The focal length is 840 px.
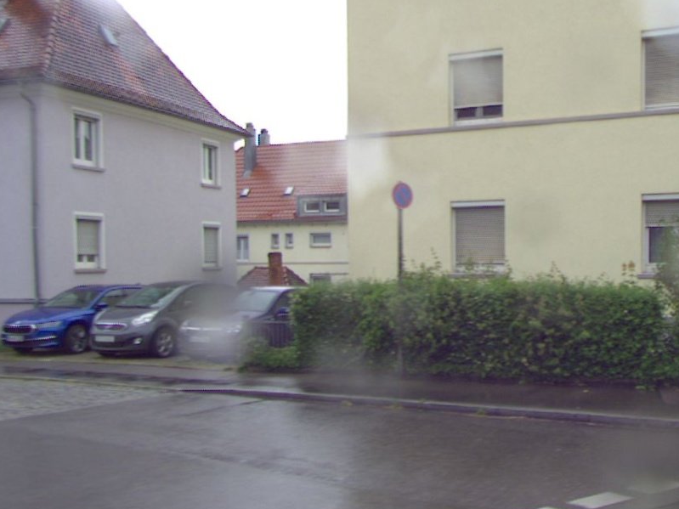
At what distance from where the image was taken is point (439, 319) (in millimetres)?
12592

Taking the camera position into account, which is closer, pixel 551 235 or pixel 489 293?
pixel 489 293

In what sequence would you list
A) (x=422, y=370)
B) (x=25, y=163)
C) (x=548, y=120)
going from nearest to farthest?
1. (x=422, y=370)
2. (x=548, y=120)
3. (x=25, y=163)

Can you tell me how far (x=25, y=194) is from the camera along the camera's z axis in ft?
75.1

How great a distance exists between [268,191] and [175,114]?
2227 centimetres

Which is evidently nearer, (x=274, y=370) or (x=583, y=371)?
(x=583, y=371)

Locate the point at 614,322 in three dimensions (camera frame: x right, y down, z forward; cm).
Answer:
(392, 93, 1160)

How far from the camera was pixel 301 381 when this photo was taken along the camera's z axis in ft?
47.0

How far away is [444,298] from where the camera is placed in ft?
42.0

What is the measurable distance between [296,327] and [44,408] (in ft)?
13.8

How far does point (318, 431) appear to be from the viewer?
9026 millimetres

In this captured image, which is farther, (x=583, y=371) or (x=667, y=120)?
(x=667, y=120)

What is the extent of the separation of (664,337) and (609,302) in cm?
92

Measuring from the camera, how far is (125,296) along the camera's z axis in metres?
19.4

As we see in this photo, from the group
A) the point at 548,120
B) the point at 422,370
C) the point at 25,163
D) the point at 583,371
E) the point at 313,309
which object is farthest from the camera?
the point at 25,163

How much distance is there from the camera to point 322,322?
14.2 m

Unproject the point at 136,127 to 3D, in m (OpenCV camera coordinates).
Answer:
(-5.90, -3.58, 26.10)

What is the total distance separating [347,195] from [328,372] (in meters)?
4.87

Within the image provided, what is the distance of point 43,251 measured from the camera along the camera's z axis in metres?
22.7

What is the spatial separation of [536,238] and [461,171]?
2019 millimetres

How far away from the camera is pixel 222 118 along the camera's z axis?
99.7 feet

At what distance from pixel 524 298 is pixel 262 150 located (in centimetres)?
4190

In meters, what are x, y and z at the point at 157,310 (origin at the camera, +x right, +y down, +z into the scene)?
(-3.74, 1.14, 18.25)
